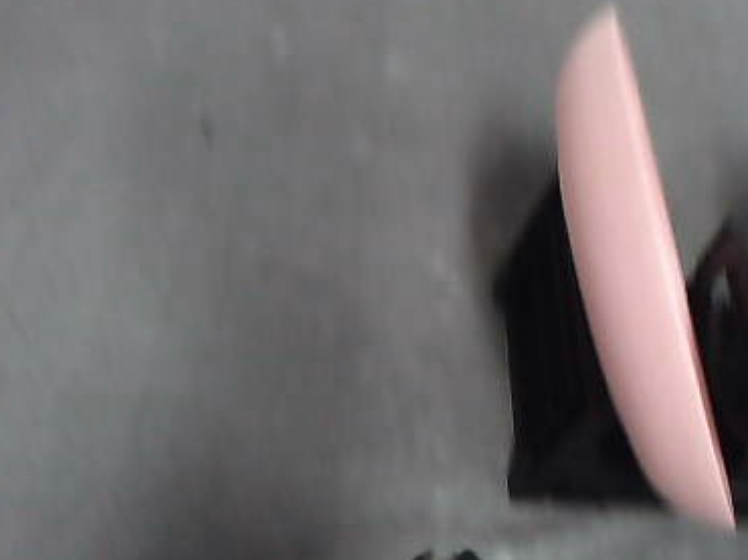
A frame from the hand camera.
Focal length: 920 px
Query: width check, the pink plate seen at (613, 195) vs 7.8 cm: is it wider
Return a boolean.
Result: False
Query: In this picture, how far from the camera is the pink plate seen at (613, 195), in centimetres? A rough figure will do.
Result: The depth is 28 cm.
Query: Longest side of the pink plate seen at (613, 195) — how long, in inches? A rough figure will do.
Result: It's 6 in long.
